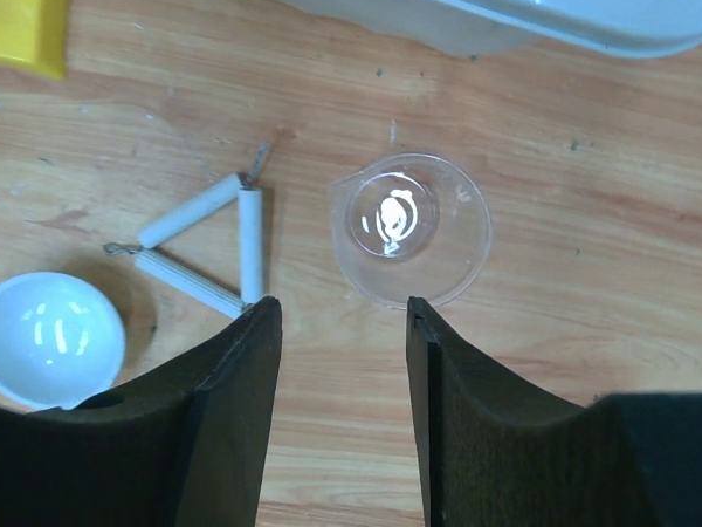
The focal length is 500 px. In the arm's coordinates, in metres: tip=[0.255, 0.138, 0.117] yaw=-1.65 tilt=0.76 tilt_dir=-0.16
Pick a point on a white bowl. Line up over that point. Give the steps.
White bowl: at (46, 333)
Where the gripper would land: (338, 261)
Offset right in the image ≈ -0.135 m
Offset up in the image ≈ -0.030 m
Image right, in the arm's axes = (cos(yaw), sin(yaw)) = (cos(-1.65), sin(-1.65)) = (-0.079, -0.997)
Image up, in the arm's axes = (-sin(yaw), cos(yaw)) = (0.997, -0.079)
Move = offset right × image right + offset up × image up = -0.135 × (-0.079, -0.997) + (-0.030) × (0.997, -0.079) = (-0.019, 0.137) m
New position = tip + move = (0.255, 0.138) + (-0.019, 0.137) = (0.236, 0.275) m
Length of the move = √((-0.019)² + 0.137²) = 0.138 m
Lined up to begin with (within 0.02 m)? 0.138 ≥ 0.02, so no
